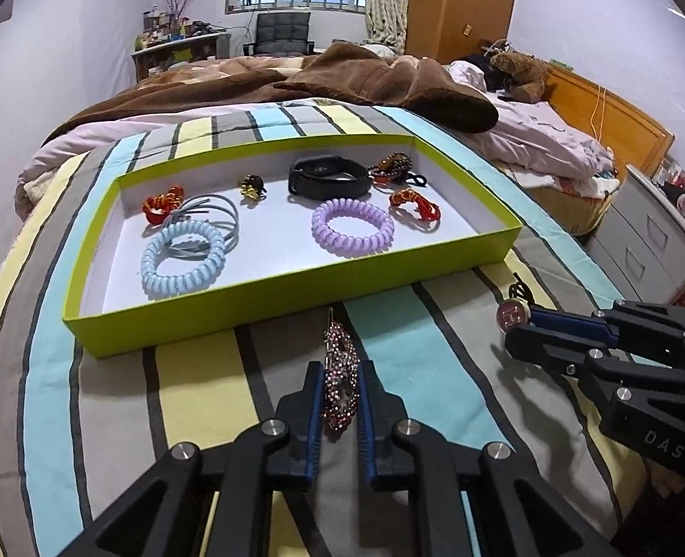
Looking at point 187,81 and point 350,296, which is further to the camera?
point 187,81

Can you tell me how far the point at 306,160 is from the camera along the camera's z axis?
0.23 m

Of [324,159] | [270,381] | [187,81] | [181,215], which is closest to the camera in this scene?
[270,381]

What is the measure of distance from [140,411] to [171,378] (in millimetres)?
23

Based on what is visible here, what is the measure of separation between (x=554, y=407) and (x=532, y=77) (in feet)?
5.46

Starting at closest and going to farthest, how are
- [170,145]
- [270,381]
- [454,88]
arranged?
[270,381] → [170,145] → [454,88]

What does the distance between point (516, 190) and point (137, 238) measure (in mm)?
367

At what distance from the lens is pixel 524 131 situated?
0.62 metres

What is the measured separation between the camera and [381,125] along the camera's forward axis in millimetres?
376

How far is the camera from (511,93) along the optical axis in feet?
3.76

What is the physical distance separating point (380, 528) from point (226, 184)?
0.25 m

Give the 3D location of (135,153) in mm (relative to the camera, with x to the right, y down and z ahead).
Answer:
(-254, -159, 276)

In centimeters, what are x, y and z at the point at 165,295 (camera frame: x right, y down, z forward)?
(-9.9, 0.9, 14.4)

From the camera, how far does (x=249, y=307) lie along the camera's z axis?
0.13 m

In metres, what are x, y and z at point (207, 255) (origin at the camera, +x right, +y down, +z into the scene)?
(-0.082, -0.015, 0.166)

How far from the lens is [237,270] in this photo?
163 mm

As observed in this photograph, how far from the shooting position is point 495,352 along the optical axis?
0.476ft

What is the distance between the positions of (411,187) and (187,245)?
0.619 ft

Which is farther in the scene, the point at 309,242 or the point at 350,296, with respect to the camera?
the point at 309,242

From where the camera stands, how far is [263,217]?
198mm

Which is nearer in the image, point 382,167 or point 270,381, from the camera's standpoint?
point 270,381

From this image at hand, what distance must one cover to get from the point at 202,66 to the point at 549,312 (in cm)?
162.4

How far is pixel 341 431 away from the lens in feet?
0.36
